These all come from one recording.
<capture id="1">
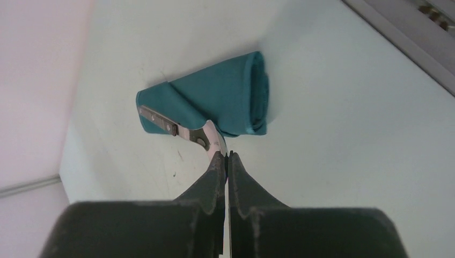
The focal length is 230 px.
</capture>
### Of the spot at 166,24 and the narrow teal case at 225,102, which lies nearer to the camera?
narrow teal case at 225,102

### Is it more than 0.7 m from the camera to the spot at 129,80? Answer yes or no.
no

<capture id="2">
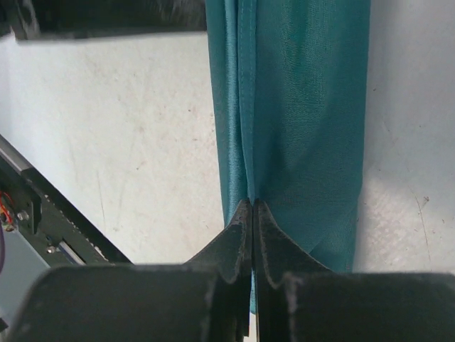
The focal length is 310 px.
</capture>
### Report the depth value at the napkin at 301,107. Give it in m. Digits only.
0.144

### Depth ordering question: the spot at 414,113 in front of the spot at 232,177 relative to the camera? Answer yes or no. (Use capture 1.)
no

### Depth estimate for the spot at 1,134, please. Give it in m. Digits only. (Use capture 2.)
0.402

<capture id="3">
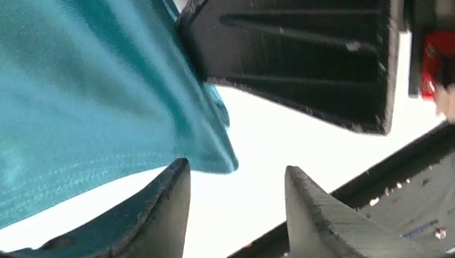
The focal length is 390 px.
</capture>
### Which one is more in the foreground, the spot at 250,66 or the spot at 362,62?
spot at 362,62

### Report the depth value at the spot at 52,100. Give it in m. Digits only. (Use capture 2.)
0.307

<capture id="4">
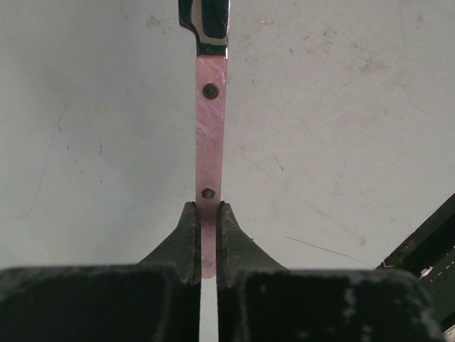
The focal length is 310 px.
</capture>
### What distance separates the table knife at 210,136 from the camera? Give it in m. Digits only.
0.120

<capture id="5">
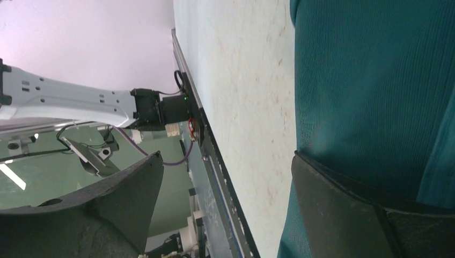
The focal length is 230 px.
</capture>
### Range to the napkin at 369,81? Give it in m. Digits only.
0.090

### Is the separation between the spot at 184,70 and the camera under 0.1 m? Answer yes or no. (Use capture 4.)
no

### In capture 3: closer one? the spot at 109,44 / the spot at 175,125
spot at 109,44

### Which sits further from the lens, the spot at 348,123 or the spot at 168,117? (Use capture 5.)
spot at 168,117

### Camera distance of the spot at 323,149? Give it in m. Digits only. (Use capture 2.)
0.148

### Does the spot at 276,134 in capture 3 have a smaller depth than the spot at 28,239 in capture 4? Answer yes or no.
yes

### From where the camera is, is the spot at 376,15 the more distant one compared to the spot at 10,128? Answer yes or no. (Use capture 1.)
no

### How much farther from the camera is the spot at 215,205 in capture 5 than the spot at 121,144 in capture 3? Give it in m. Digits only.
0.320

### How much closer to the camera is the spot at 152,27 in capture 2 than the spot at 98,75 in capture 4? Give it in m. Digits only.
0.118

